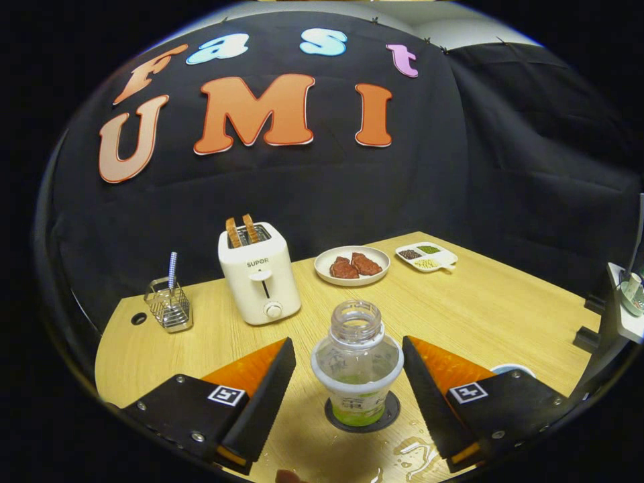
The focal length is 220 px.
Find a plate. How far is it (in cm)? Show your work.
Position in the image: (377, 255)
Endpoints: (314, 265), (389, 265)
Apparent size = 389 - 314 = 75 px
True size ≈ 18.3 cm
Depth = focal length * true size / apparent size = 220 * 18.3 / 75 = 53.7 cm
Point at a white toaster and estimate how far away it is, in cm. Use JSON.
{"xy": [254, 262], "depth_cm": 27.7}
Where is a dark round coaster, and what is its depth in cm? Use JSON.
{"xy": [392, 403], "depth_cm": 19.5}
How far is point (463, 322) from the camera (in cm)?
33.6
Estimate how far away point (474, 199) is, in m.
0.923
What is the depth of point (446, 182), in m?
0.855
